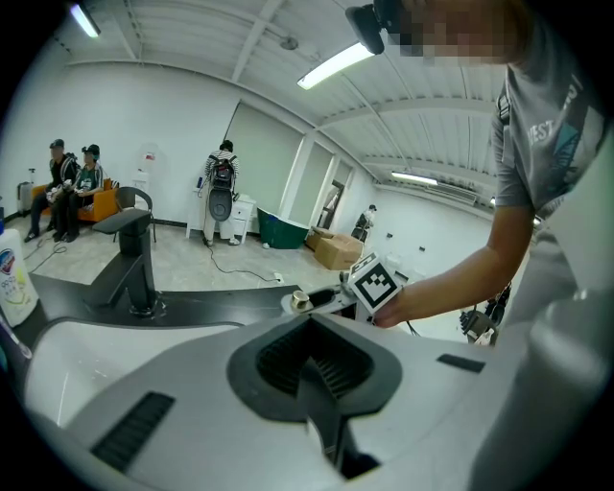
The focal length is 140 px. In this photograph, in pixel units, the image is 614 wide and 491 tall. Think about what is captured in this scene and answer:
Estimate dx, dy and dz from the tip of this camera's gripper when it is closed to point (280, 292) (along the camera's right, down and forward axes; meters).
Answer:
(-0.086, 0.084, 0.296)

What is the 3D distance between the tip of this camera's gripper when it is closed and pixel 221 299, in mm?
285

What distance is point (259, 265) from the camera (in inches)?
76.21

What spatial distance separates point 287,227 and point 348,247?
1240 mm

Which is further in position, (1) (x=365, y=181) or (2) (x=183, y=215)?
(1) (x=365, y=181)

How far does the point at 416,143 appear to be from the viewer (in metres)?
1.969

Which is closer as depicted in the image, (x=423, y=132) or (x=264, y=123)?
(x=423, y=132)

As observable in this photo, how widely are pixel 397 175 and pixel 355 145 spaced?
1.271 metres

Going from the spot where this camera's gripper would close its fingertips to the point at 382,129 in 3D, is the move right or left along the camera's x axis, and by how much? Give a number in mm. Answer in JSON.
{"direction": "right", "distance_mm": 1374}

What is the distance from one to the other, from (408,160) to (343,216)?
90.61 inches

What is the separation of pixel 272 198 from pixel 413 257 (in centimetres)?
414.7

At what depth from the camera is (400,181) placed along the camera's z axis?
391.5 cm

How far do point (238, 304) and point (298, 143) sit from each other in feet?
11.150

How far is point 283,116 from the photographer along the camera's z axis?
90.01 inches

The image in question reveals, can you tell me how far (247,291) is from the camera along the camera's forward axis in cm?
35.6

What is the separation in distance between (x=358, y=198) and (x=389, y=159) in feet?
5.107

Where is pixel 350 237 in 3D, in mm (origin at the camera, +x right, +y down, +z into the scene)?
(924, -163, 3023)

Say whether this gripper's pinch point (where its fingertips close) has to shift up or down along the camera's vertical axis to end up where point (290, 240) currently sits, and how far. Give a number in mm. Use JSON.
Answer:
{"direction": "up", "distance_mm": 147}

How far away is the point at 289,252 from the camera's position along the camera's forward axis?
2.781 metres

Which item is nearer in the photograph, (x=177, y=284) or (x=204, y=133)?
(x=177, y=284)

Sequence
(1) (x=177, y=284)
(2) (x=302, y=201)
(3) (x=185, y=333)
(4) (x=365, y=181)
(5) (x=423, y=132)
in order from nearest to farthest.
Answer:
(3) (x=185, y=333) < (1) (x=177, y=284) < (5) (x=423, y=132) < (2) (x=302, y=201) < (4) (x=365, y=181)

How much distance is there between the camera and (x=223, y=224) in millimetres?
2006

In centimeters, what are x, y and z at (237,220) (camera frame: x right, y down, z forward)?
(-112.7, -40.1, 218.4)

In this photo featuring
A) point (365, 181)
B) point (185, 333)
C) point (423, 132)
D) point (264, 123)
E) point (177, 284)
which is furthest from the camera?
point (365, 181)

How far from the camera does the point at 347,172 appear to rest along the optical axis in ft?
12.855

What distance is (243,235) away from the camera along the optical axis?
234.6 centimetres

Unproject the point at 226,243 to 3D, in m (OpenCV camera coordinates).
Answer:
(-1.319, -0.030, 2.196)
